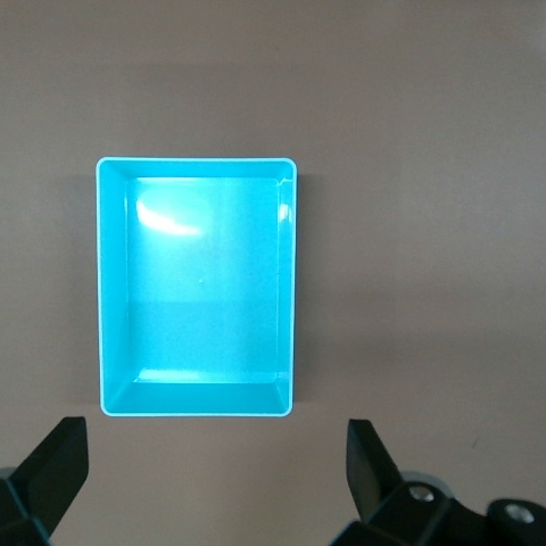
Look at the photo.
Q: camera to the blue container at [197, 232] distance pls
A. 365 mm
B. 635 mm
A: B
Q: 500 mm: is the blue container at [197, 232] wider than that?
A. No
B. Yes
A: A
